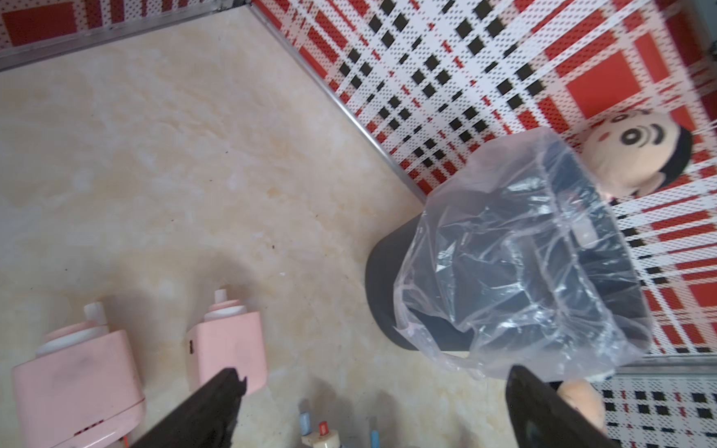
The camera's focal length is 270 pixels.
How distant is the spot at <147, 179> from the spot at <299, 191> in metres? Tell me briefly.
Somewhere around 0.182 m.

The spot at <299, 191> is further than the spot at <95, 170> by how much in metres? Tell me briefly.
That's about 0.135 m.

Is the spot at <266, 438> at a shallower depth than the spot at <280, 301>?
Yes

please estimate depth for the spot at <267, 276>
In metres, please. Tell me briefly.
0.357 m, roughly.

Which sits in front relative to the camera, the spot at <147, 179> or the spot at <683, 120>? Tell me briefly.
The closer one is the spot at <147, 179>.

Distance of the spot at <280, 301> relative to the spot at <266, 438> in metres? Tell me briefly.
Straight line: 0.135 m.

